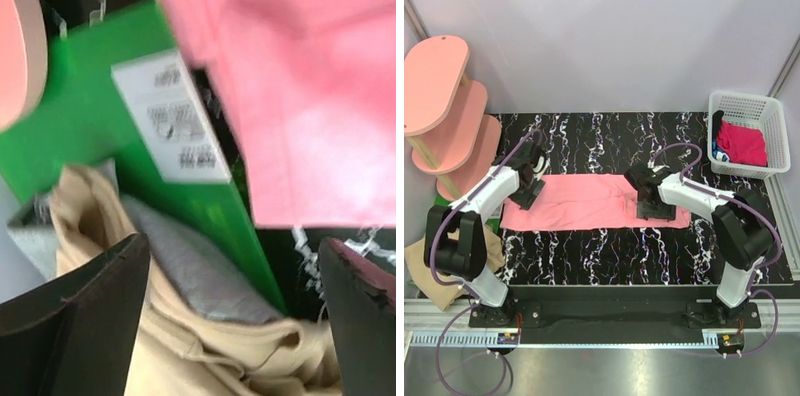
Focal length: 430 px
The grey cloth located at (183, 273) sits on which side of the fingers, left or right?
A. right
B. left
B

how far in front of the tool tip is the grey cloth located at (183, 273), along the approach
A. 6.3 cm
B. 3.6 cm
B

